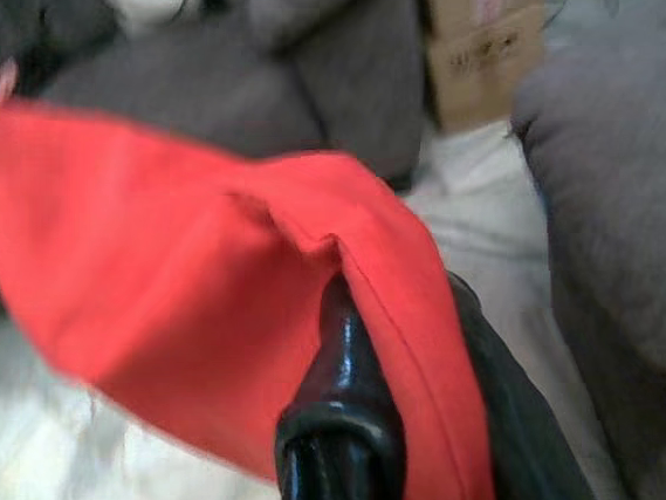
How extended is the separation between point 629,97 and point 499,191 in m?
0.716

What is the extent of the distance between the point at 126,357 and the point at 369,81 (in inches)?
31.14

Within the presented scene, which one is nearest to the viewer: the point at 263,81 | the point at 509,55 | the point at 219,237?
the point at 219,237

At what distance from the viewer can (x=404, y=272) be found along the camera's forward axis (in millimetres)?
63

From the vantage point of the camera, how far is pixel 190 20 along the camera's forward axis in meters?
0.959

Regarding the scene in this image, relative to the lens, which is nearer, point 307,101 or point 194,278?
point 194,278

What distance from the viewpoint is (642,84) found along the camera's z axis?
26.3 centimetres

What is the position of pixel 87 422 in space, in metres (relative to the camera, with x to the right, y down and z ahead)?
(-0.511, 0.357, 0.958)

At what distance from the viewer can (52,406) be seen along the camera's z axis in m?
1.014

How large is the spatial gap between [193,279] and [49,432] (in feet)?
3.624

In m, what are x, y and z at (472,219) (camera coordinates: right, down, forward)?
(0.272, -0.060, 0.937)

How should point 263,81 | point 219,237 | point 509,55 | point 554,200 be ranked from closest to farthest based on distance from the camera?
point 219,237 < point 554,200 < point 263,81 < point 509,55

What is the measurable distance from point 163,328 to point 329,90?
30.79 inches

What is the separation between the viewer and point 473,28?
3.075 feet

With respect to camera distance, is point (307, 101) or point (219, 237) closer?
point (219, 237)

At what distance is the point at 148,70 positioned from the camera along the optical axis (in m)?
0.873

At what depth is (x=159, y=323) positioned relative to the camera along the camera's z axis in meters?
0.111

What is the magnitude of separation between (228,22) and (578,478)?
97.5 centimetres

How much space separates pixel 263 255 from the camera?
3.89 inches

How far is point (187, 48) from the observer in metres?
0.877

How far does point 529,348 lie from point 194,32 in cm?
82.4

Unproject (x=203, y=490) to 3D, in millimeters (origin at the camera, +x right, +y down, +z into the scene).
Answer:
(-223, 410, 796)
